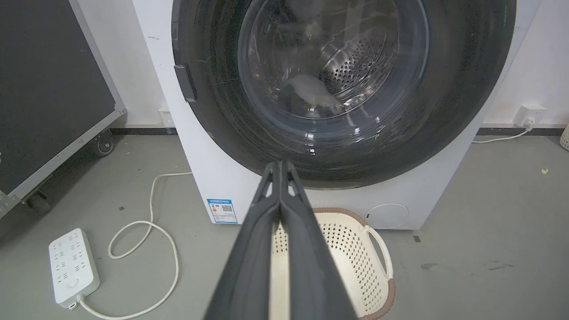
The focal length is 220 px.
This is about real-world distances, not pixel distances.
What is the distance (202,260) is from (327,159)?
0.454 metres

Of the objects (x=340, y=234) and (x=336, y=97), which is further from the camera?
(x=340, y=234)

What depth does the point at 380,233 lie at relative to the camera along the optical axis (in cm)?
64.0

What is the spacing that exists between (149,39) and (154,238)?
0.576 meters

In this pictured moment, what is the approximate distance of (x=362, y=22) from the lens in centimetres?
34.9

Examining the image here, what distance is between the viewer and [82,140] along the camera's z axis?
855 millimetres

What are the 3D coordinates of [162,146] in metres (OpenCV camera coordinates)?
(-0.603, -0.044, 1.072)

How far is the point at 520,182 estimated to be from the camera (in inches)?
29.75

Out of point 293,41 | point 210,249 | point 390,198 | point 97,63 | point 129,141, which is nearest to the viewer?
point 293,41

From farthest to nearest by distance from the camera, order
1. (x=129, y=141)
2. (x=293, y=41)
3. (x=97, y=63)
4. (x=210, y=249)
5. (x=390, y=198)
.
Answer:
(x=129, y=141) → (x=97, y=63) → (x=210, y=249) → (x=390, y=198) → (x=293, y=41)

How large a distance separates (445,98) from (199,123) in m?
0.437

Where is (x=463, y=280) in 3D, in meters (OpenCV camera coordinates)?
(0.454, 0.316, 0.521)

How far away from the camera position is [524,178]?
2.516 ft

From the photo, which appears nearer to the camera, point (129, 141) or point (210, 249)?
point (210, 249)

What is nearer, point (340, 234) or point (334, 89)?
point (334, 89)

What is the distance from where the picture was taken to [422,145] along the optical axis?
1.238ft

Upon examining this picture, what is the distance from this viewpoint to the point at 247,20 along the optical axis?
1.103ft

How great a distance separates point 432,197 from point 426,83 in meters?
0.319

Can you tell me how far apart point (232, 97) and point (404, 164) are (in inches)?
13.56

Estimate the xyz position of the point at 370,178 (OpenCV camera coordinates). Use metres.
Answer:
(0.175, 0.046, 0.436)

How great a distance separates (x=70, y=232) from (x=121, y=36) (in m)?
0.765

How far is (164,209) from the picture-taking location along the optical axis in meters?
0.751

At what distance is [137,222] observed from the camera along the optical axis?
2.321 ft
